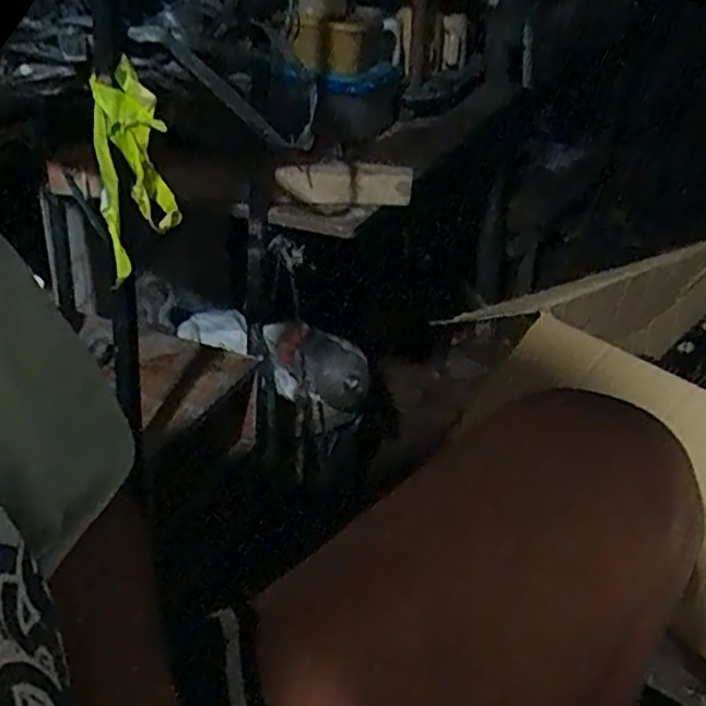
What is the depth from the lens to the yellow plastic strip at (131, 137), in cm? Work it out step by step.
Edges: (92, 74), (126, 278)
Actual size parallel to the image plane ≈ 15.3 cm
Size in the image = √((126 − 92)² + (278 − 74)²) = 207 px
Focal length ≈ 700 px
Depth = focal length × actual size ÷ size in the image = 700 × 15.3 ÷ 207 = 51.7 cm
